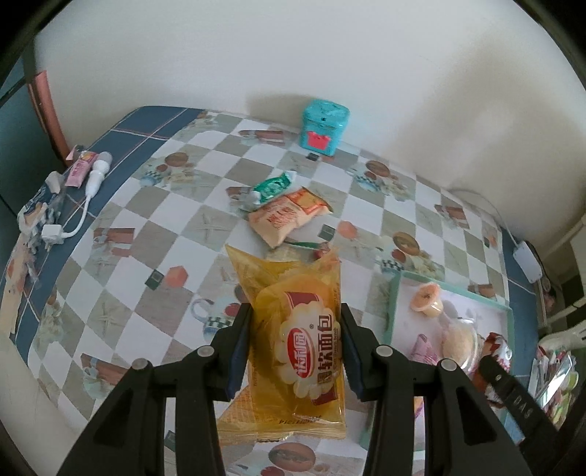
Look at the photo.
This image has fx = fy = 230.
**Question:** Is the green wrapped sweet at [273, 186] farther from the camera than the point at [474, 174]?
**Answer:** No.

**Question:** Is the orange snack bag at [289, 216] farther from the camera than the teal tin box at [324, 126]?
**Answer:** No.

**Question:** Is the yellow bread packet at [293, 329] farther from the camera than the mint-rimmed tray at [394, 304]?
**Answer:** No.

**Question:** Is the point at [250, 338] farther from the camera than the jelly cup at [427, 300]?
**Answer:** No.

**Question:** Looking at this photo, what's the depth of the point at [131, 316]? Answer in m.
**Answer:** About 0.218 m.

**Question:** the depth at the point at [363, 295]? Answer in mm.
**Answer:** About 275 mm.

